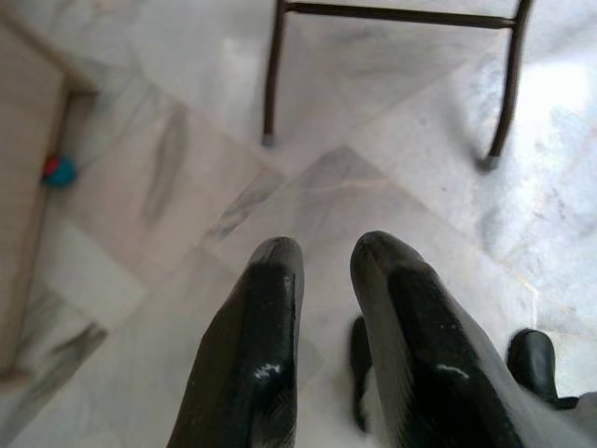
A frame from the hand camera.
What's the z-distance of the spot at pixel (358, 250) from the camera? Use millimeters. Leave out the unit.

98

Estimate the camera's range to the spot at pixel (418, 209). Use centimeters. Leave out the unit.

69.2

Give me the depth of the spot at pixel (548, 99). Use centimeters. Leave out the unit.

71.0

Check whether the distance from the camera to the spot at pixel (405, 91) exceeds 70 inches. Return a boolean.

false

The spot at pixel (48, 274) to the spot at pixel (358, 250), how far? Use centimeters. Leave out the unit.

87.0

